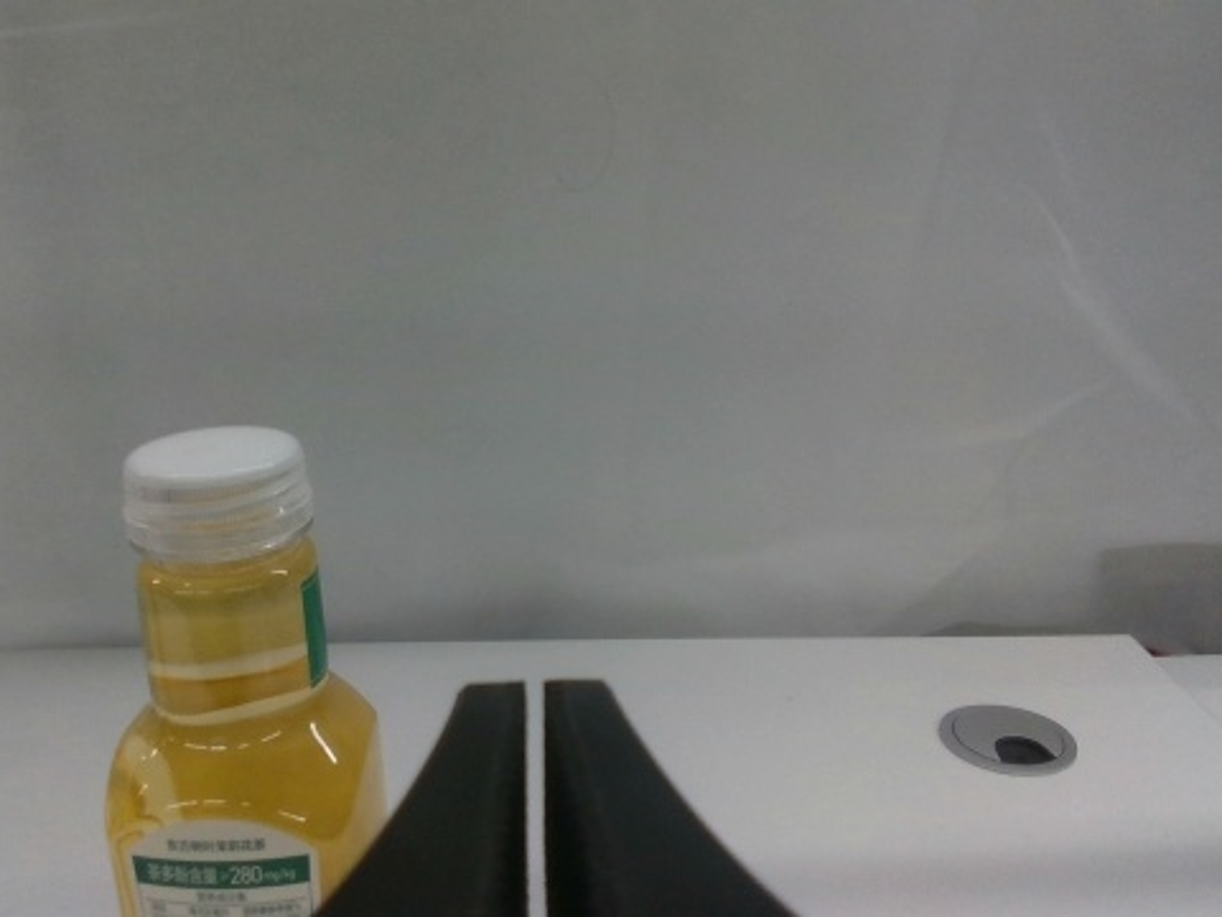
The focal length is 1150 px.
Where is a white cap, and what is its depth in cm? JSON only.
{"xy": [220, 492], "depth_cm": 23.4}
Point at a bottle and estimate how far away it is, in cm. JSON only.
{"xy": [248, 775], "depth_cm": 24.6}
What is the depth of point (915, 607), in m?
0.618
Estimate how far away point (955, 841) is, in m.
0.429
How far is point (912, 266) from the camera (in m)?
0.549
